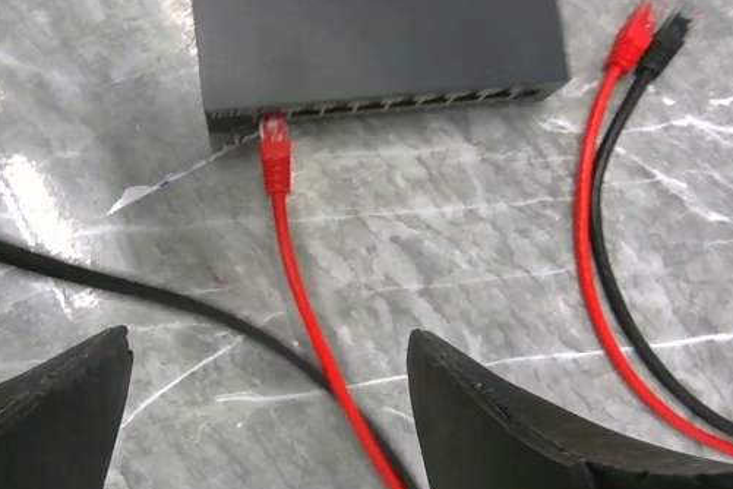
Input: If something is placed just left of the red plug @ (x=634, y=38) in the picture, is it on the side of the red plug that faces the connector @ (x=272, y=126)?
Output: yes
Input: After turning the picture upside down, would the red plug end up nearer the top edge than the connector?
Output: no
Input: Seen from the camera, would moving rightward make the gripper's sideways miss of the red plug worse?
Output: no
